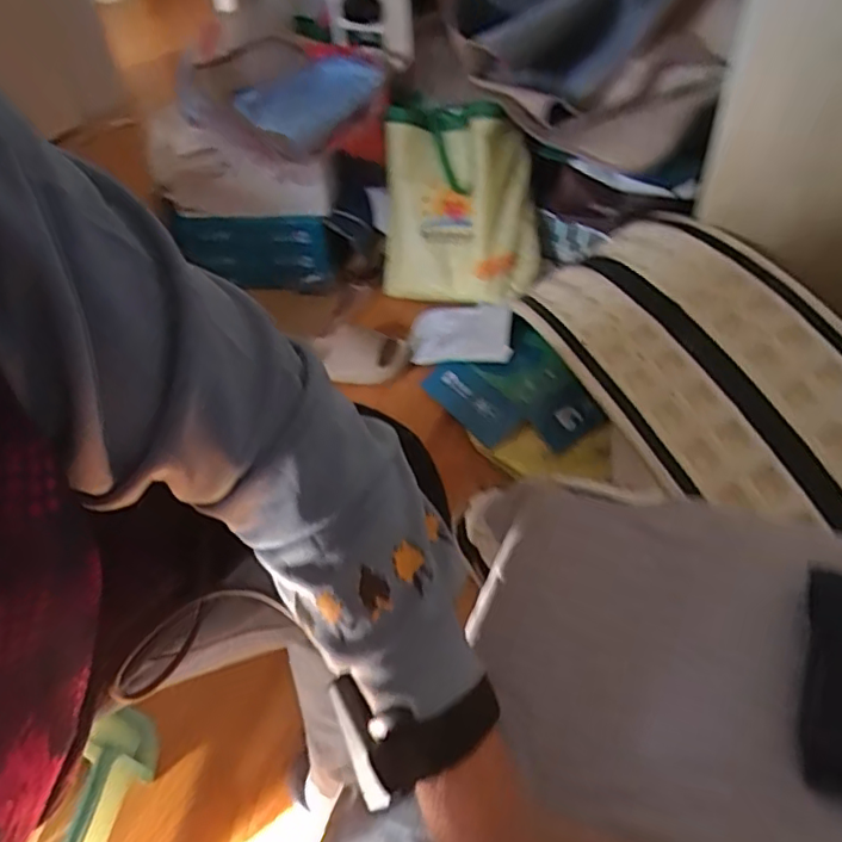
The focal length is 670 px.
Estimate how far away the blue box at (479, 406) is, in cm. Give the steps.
Edge pixels: (437, 366), (511, 436)
Actual size ≈ 16.5 cm
Size in the image = sqrt((511 - 437)^2 + (436 - 366)^2) = 102 px
Distance = focal length * actual size / size in the image = 670 * 16.5 / 102 = 108.4 cm
